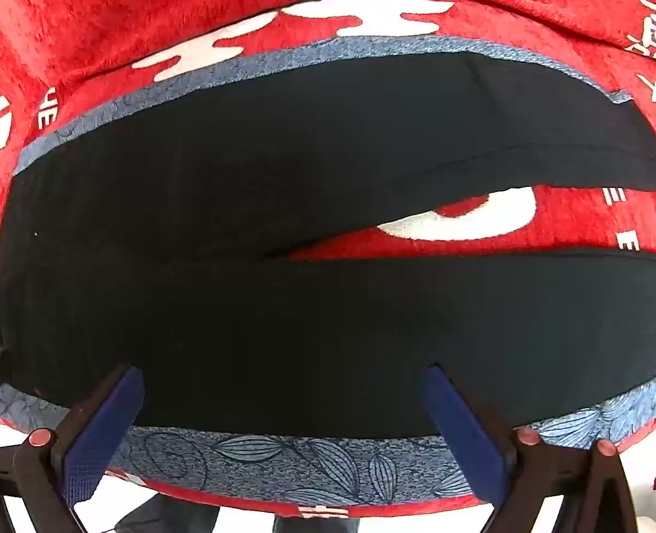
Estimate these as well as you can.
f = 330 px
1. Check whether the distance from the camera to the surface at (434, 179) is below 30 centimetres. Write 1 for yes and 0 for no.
1
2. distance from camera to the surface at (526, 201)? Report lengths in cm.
It's about 20 centimetres away.
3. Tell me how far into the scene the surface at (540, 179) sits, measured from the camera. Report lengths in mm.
Its depth is about 196 millimetres.
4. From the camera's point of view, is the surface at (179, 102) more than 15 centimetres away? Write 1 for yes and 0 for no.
1
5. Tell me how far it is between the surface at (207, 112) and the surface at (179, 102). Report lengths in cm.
About 4 centimetres.
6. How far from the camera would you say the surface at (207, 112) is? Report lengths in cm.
The camera is 24 centimetres from the surface at (207, 112).
